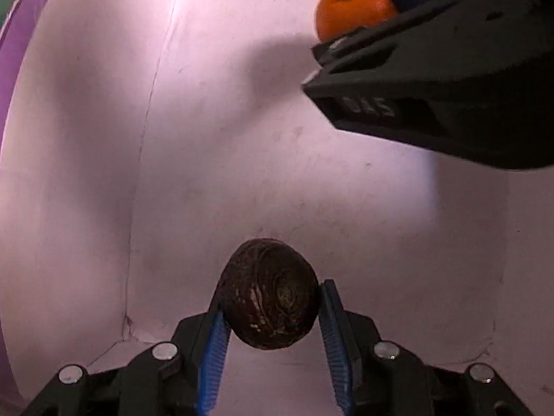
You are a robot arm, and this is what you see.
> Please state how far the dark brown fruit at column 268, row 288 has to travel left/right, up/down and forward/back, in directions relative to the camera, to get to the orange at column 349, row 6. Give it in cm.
Right 3.4 centimeters, up 11.3 centimeters, forward 1.7 centimeters
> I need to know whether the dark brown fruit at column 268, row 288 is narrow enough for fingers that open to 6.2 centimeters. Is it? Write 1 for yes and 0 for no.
1
